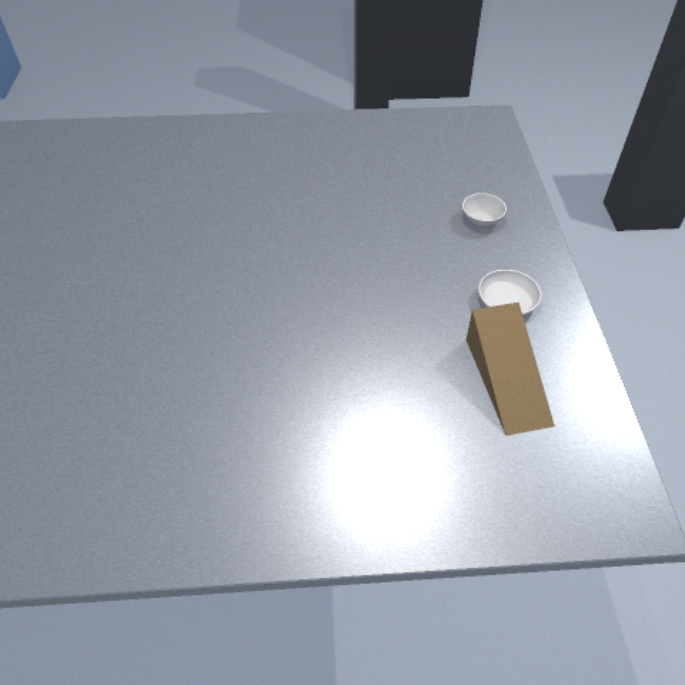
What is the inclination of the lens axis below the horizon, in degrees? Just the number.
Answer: 51
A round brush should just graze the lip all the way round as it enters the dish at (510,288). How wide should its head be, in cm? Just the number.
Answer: 11.0
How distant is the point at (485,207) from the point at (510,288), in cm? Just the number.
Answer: 24.1
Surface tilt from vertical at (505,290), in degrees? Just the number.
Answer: 90
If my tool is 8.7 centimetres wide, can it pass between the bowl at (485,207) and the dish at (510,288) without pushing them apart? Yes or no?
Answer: yes
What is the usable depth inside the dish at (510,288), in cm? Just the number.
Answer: 1.8
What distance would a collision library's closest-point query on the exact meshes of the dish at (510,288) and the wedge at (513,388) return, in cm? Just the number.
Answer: 2.3
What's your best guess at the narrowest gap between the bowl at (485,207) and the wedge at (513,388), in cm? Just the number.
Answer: 27.1
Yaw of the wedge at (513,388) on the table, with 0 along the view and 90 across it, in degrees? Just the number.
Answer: 10
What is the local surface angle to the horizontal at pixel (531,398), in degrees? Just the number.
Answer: 22
